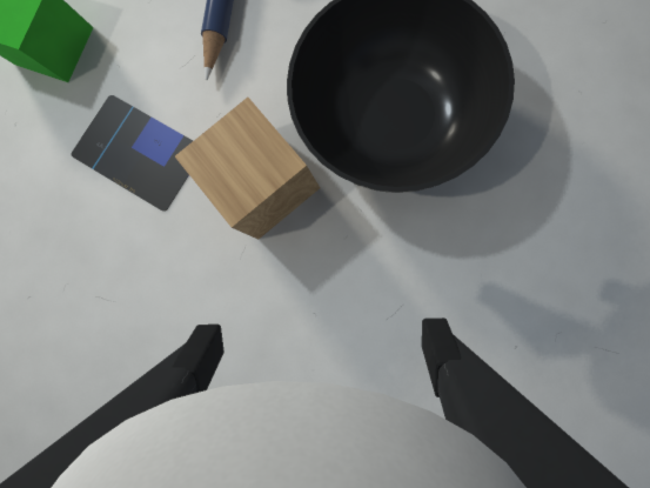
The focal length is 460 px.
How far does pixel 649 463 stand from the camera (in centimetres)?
26.8

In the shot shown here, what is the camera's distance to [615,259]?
0.283 metres

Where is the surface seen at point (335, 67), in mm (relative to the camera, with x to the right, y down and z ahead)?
(8, -119, 303)

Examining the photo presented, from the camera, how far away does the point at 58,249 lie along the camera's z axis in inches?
13.22

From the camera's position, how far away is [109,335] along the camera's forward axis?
32.3 centimetres

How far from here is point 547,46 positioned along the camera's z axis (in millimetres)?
305

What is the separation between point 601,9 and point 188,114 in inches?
11.88

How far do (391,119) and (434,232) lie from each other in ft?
0.273

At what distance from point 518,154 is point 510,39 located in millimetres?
84

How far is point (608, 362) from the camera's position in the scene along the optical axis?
277 millimetres

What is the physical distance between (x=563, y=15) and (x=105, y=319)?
38.3 centimetres

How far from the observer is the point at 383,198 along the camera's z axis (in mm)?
308

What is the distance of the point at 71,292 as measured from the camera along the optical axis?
0.331m

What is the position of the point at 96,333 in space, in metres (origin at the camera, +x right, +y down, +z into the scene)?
(-0.155, 0.060, 0.325)
